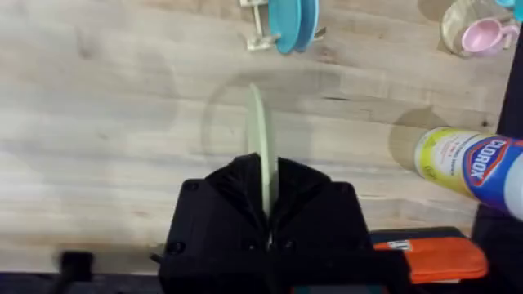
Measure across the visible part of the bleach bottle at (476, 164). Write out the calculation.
Actual span: about 9.5 cm
Endpoints: (464, 193), (489, 135)
Apparent span = sqrt((489 - 464)^2 + (193 - 135)^2) = 63 px
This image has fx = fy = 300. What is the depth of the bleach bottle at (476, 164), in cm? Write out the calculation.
Depth = focal length * actual span / apparent span = 300 * 9.5 / 63 = 45.2 cm
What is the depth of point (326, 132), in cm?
53.2
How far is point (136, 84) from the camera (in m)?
0.470
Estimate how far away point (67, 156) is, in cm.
47.0
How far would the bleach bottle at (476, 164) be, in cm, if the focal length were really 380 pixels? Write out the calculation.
Depth = focal length * actual span / apparent span = 380 * 9.5 / 63 = 57.3 cm
